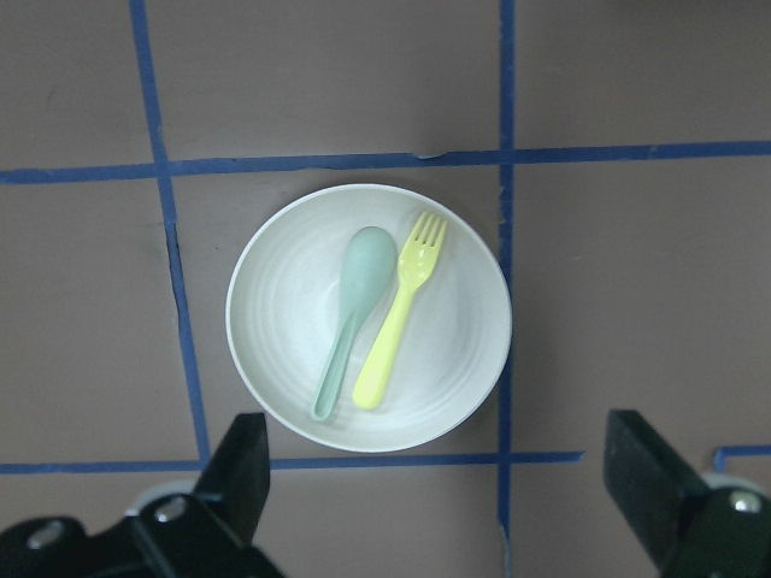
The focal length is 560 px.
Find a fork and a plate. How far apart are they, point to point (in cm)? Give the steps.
Fork: at (422, 249), depth ~ 39.9 cm
Plate: at (282, 306), depth ~ 42.3 cm
Offset in the image plane ~ 11.1 cm
Depth offset = 42.3 - 39.9 = 2.4 cm
Straight-line distance = sqrt(offset in the image plane**2 + depth offset**2) = sqrt(11.1**2 + 2.4**2) = 11.4 cm
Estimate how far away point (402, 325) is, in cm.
41.8
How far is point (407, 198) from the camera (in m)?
0.396
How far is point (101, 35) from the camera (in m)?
0.370
